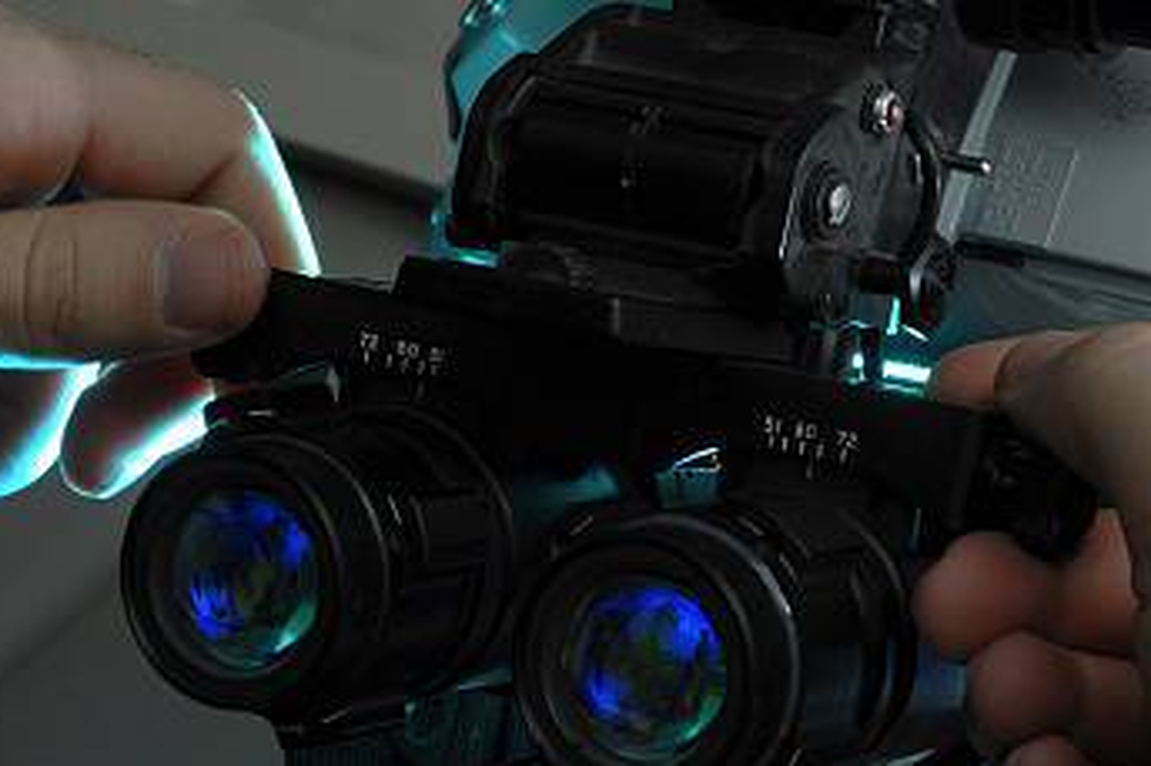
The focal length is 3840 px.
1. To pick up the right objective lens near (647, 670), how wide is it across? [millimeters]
26 millimeters, roughly.
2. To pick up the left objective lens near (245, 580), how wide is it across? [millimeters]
26 millimeters, roughly.
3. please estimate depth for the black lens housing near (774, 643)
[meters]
The camera is 0.534 meters from the black lens housing near (774, 643).
